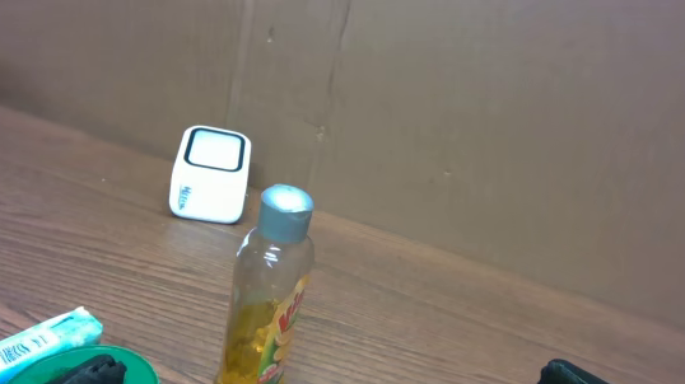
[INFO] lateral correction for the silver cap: left
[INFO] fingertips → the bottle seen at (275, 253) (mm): 150
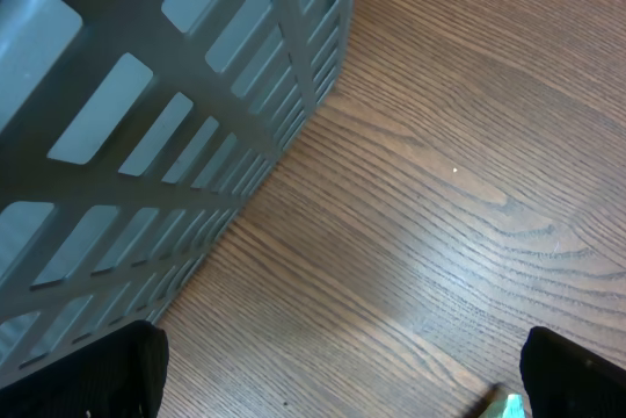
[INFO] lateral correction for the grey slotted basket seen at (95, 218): left
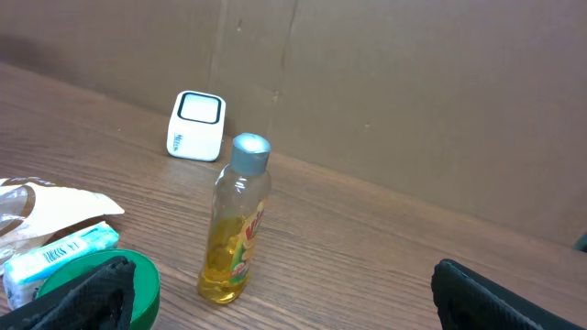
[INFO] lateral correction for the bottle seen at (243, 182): left
